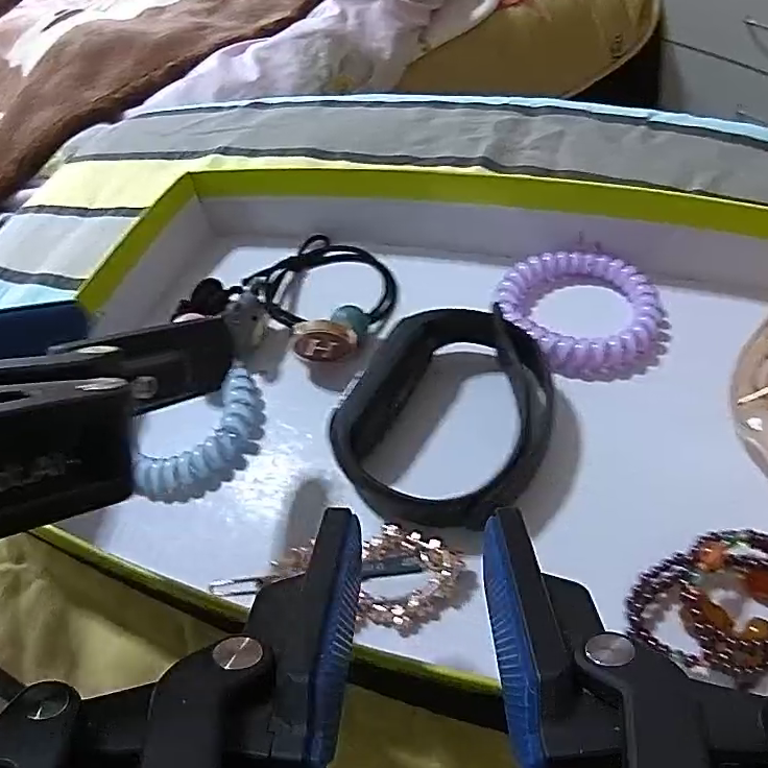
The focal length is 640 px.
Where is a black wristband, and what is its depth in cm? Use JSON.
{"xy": [366, 414], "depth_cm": 17.0}
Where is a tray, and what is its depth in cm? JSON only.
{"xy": [644, 466], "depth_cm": 16.5}
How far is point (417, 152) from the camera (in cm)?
28.1
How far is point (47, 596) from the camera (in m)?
0.162
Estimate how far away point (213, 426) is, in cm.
19.2
